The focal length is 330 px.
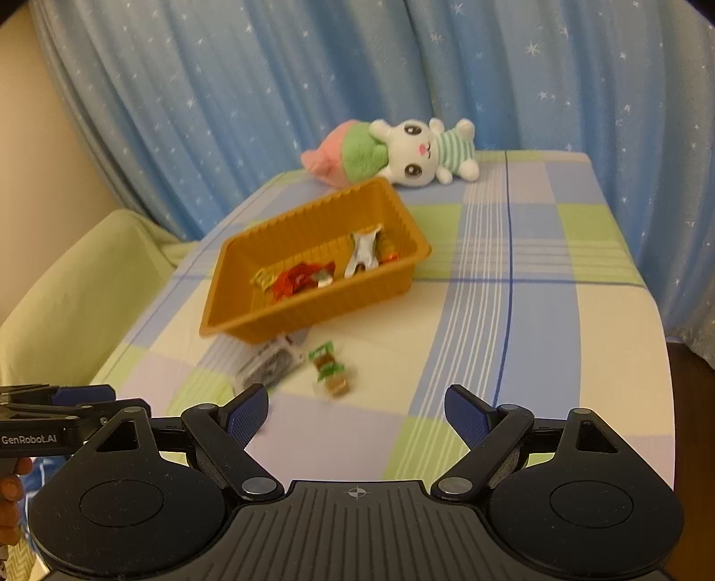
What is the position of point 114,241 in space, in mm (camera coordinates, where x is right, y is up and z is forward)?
(-1036, 288, 1131)

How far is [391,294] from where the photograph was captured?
1.261 feet

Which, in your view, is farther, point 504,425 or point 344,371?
point 344,371

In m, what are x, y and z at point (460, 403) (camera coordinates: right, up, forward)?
(0.039, -0.036, 0.118)

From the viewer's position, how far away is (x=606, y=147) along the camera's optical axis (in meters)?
0.552

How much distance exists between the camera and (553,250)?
13.93 inches

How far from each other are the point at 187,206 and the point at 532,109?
127.5cm

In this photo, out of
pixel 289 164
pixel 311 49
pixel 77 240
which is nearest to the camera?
pixel 311 49

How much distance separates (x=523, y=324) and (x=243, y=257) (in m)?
0.411

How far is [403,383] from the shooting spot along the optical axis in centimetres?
30.5

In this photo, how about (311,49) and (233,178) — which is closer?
(311,49)

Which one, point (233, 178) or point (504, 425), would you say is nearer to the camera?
point (504, 425)

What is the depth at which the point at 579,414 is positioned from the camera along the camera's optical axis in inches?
3.05

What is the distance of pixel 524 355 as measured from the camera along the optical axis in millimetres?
280

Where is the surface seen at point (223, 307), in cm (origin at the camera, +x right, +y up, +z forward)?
(-17.2, 0.2, 40.7)

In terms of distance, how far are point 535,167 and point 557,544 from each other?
628mm

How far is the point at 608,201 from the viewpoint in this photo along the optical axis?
0.643m

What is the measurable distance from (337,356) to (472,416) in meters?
0.256

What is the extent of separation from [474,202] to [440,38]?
391mm

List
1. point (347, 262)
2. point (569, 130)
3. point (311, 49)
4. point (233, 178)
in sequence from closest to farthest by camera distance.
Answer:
point (347, 262) → point (569, 130) → point (311, 49) → point (233, 178)

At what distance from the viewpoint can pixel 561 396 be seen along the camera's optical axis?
0.239 meters

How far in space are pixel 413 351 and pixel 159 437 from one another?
10.79 inches

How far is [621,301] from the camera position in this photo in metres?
0.271
